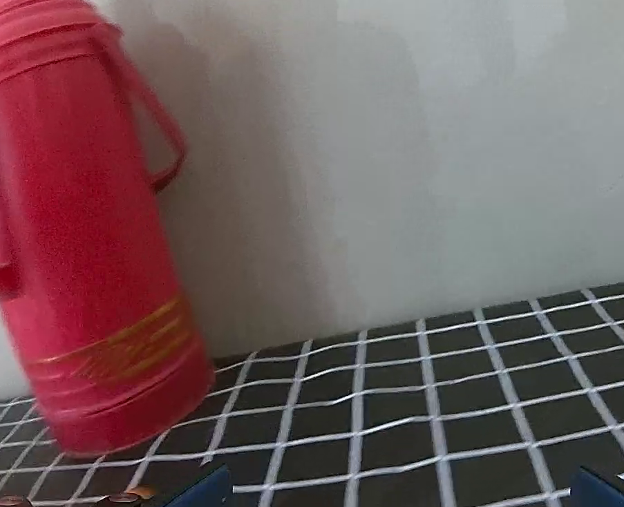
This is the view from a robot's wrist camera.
Depth of the cloth near <542, 384> from the viewer? Answer: 26.9 centimeters.
hey which is further back, the surface at <495, 356> or the surface at <347, 127> Answer: The surface at <347, 127>.
Is the surface at <528, 465> less than 10 centimeters out from the lens? (Y/N) Answer: N.
